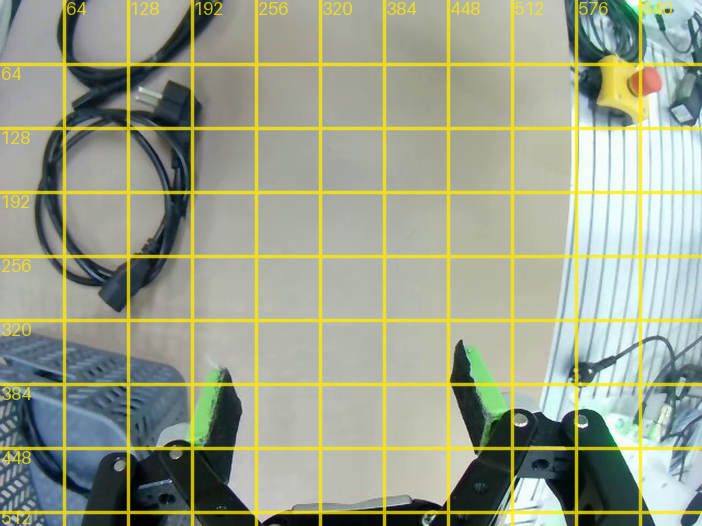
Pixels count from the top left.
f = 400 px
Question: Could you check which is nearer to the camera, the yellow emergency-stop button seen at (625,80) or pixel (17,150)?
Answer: In the depth comparison of the yellow emergency-stop button seen at (625,80) and pixel (17,150), the closer one is pixel (17,150).

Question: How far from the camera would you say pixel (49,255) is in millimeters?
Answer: The z-distance from the camera to pixel (49,255) is 281 mm.

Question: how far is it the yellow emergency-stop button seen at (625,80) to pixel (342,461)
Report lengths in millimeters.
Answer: Straight-line distance, the yellow emergency-stop button seen at (625,80) to pixel (342,461): 574 mm.

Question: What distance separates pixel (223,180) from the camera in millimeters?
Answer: The depth of pixel (223,180) is 294 mm.

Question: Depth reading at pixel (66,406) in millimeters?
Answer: The distance from the camera to pixel (66,406) is 181 mm.

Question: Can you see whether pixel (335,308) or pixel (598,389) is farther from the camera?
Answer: Of pixel (335,308) and pixel (598,389), the camera is farther from pixel (598,389).

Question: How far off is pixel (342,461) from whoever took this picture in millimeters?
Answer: From the viewpoint of this photo, pixel (342,461) is 318 mm away.

